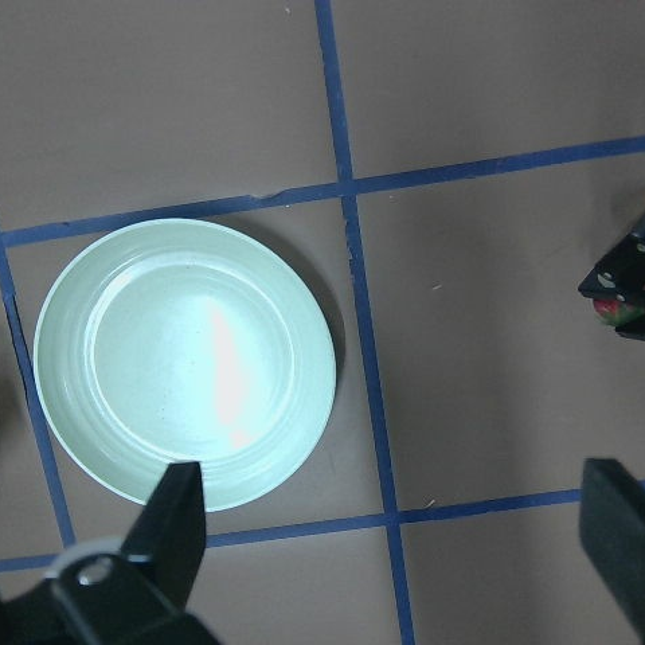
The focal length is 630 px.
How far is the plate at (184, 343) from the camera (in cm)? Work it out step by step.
Real size ≈ 19.8 cm
Edges: (35, 349), (335, 378)
Apparent size = √((335 − 35)² + (378 − 349)²) = 301 px
Distance from the camera = focal length × real size / apparent size = 630 × 19.8 / 301 = 41.4 cm
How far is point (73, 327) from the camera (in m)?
0.419
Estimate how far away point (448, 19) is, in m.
0.390
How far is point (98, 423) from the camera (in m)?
0.434
